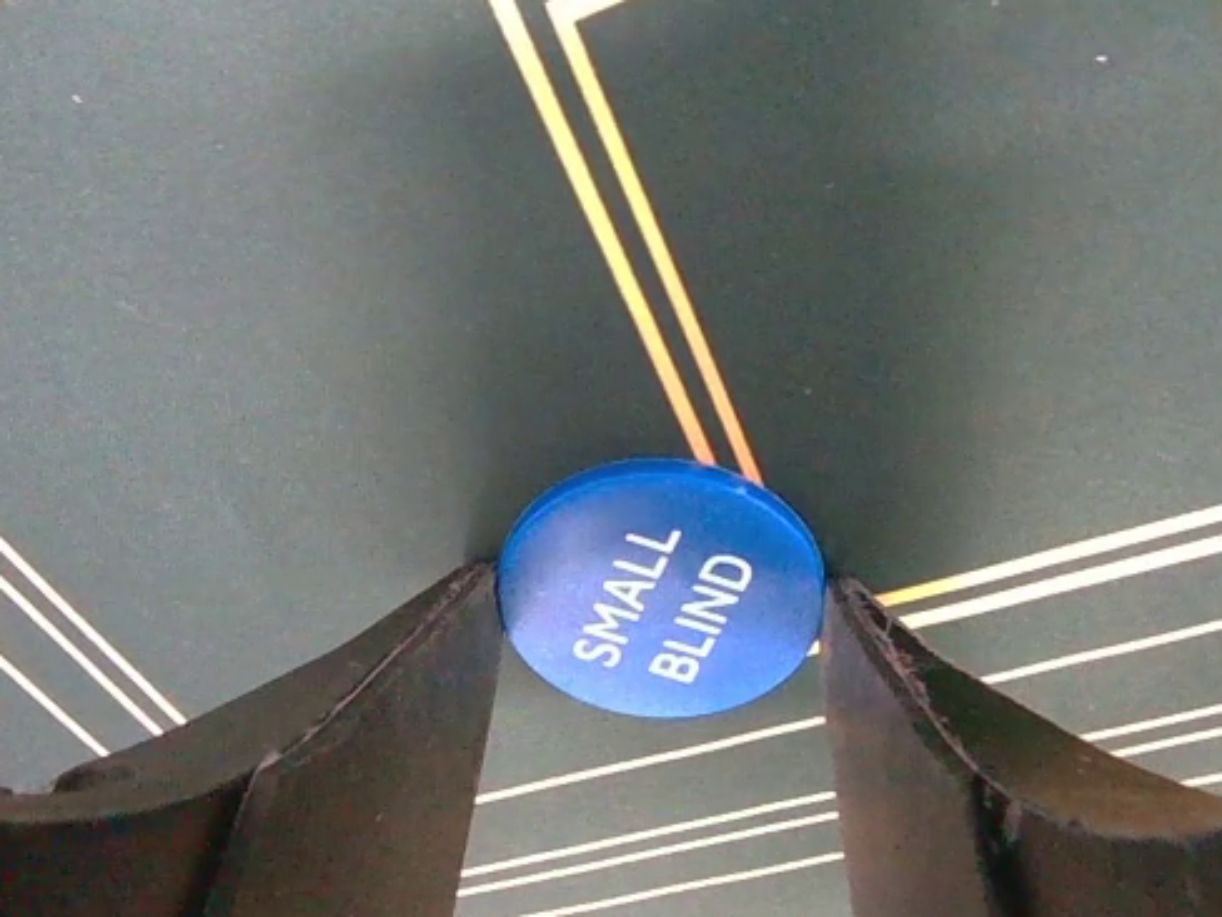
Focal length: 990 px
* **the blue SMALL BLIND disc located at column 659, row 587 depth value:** 6 in.
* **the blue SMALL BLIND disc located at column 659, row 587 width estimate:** 2 in.
